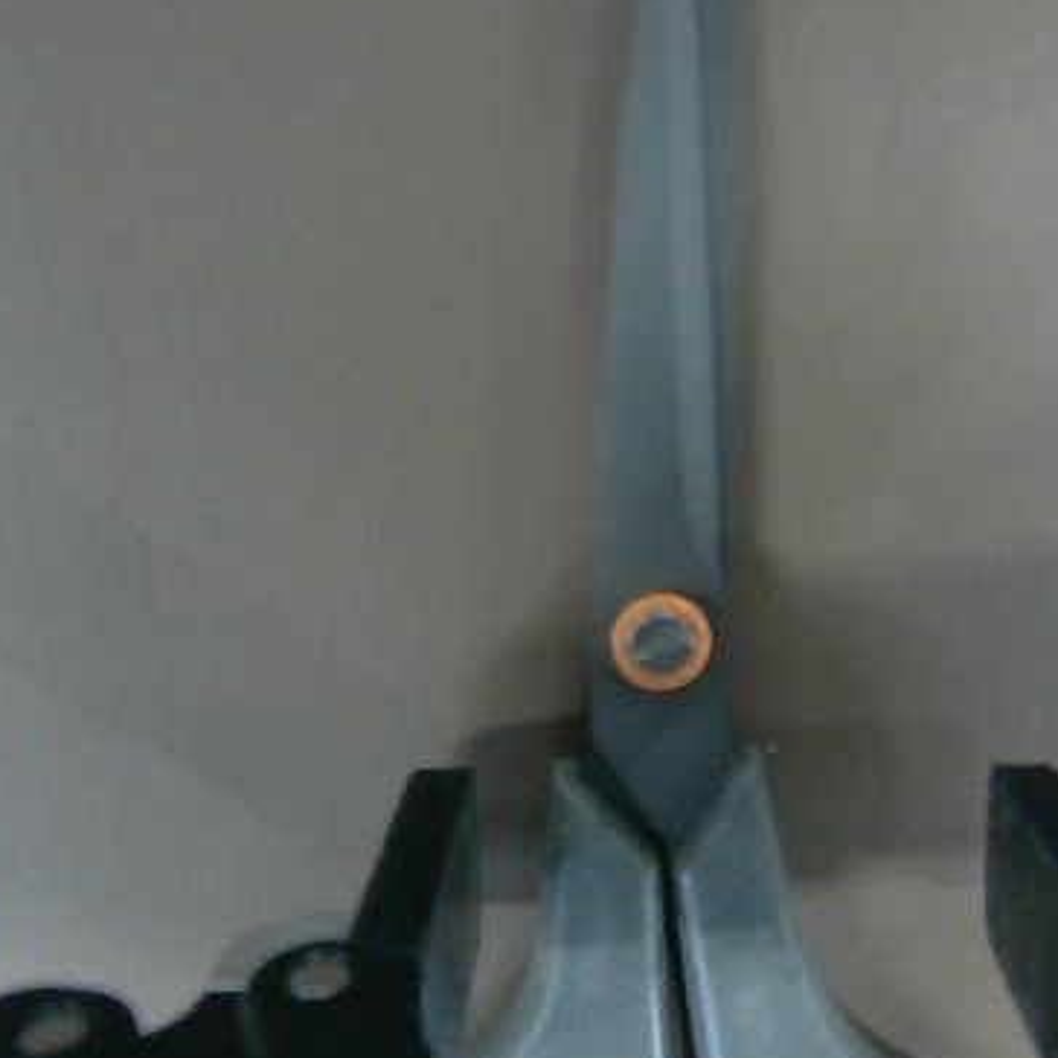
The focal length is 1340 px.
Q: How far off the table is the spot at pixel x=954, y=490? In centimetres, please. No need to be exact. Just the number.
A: 0
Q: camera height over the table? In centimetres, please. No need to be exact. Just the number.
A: 15
